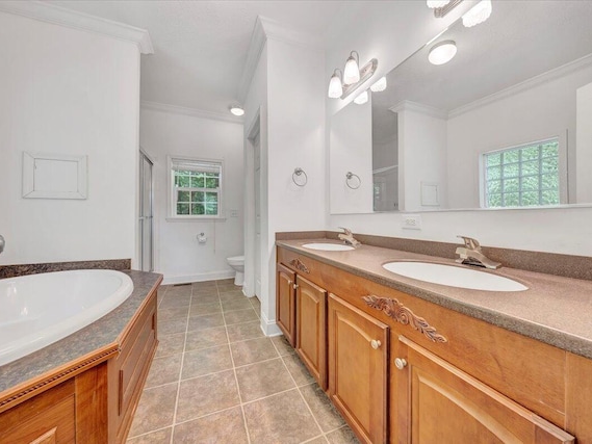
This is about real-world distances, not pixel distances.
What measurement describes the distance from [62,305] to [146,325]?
0.55 metres

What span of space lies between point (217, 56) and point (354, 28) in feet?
4.33

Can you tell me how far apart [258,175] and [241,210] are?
4.26 ft

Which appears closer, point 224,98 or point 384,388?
point 384,388

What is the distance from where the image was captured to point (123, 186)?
2.11 m

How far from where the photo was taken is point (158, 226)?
354cm

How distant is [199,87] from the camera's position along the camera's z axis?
121 inches

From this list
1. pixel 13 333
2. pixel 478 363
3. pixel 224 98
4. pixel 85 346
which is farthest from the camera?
pixel 224 98

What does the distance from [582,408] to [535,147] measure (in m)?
0.90

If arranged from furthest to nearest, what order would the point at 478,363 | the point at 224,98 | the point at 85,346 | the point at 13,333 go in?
the point at 224,98, the point at 13,333, the point at 85,346, the point at 478,363

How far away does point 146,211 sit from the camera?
10.5 ft

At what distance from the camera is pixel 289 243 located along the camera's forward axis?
6.45 feet

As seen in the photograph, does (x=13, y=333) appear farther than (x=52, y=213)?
No

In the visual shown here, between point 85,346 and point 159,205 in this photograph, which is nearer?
point 85,346

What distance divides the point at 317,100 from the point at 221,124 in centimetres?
199

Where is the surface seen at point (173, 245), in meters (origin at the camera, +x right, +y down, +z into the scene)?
(-1.68, 0.33, 3.59)

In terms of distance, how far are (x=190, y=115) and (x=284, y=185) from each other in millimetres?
2296

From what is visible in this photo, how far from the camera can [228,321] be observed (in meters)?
2.37

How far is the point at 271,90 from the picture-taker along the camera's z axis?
2.17 metres

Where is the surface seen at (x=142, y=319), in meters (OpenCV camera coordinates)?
(-0.85, 0.54, 1.46)

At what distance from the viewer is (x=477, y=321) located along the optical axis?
0.68 m

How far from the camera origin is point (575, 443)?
528mm

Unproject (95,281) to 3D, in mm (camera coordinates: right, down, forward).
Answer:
(-1294, 382, 1698)
